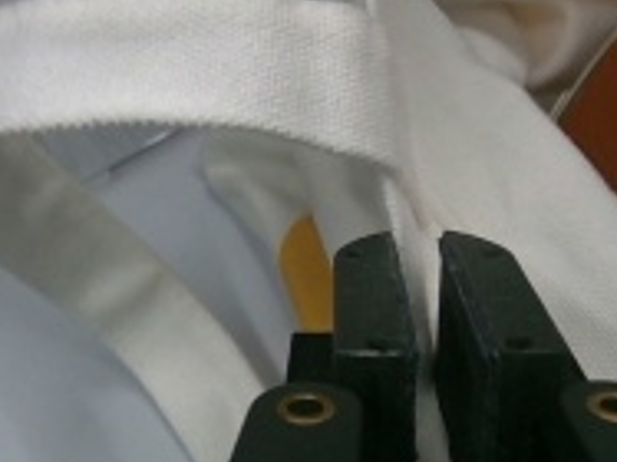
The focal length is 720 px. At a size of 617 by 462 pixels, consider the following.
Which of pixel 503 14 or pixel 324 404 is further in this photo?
pixel 503 14

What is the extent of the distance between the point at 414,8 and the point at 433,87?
2.5 cm

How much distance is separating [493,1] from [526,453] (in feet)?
0.474

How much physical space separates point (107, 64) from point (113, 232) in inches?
3.71

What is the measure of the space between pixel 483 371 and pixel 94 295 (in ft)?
0.409

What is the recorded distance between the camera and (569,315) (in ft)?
0.357

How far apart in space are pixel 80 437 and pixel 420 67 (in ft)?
0.403

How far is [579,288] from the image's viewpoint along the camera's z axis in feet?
0.367

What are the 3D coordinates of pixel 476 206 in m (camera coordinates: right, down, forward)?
(0.033, -0.005, 0.139)

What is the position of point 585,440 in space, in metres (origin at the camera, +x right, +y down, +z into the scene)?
(0.025, 0.019, 0.062)

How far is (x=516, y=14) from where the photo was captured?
0.617ft

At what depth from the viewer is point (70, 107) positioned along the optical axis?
8.6 cm

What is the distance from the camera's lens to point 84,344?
0.651ft

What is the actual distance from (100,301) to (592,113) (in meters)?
0.125

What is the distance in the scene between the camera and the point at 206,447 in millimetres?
168

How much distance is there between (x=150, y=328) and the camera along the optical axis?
179mm

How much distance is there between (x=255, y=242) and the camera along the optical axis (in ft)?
0.680

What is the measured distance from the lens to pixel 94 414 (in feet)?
0.608

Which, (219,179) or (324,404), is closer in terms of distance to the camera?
(324,404)

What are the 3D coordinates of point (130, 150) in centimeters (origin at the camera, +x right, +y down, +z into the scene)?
(-5.7, -2.6, 23.7)
